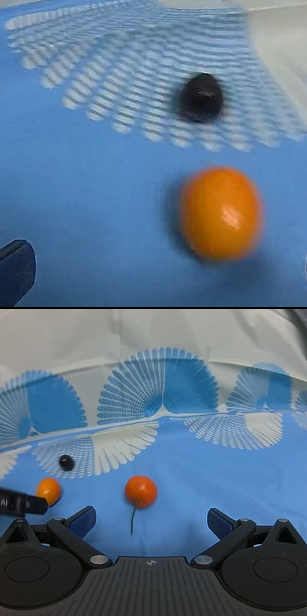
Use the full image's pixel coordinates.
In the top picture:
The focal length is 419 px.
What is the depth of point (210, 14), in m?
0.259
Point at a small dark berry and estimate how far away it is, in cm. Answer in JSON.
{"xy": [199, 98], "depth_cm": 20.9}
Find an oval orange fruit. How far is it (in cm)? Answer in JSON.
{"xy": [221, 212], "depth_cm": 16.5}
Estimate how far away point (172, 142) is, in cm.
21.2
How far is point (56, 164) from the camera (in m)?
0.202
